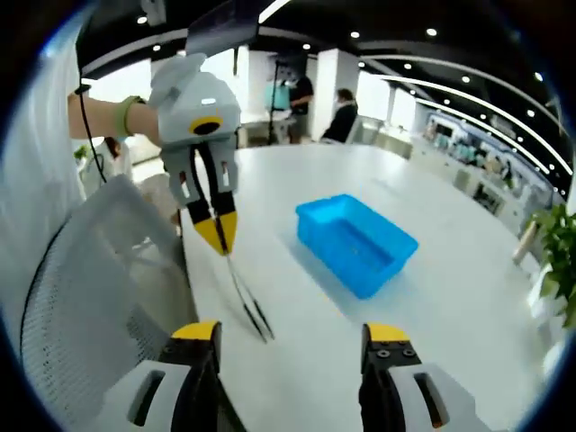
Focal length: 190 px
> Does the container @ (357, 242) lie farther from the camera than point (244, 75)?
no
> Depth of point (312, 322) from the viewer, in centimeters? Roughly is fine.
Approximately 20 cm.
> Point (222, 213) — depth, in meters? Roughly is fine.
Around 0.20 m.
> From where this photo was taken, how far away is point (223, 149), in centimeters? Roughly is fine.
Approximately 18 cm.
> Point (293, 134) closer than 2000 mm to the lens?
no
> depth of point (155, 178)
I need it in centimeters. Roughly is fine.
89 cm, roughly.
